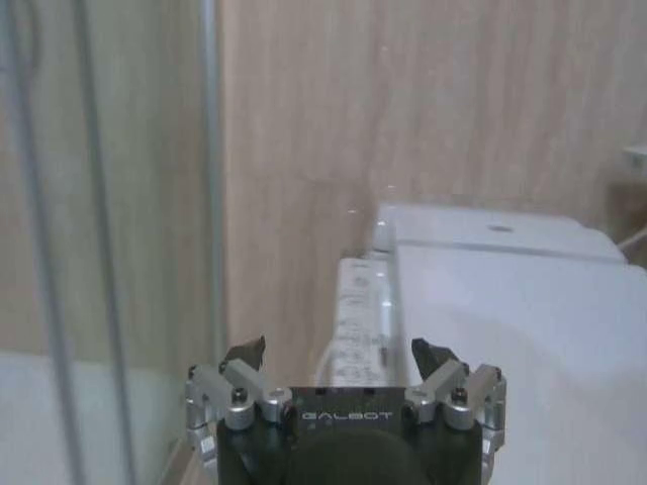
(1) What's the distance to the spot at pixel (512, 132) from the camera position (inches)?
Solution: 30.5
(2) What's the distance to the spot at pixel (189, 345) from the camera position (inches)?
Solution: 33.1
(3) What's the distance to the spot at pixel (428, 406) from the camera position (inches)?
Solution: 5.1
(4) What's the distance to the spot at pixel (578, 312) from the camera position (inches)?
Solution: 17.9
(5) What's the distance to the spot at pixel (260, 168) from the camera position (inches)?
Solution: 32.5
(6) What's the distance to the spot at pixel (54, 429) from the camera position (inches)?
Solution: 17.9
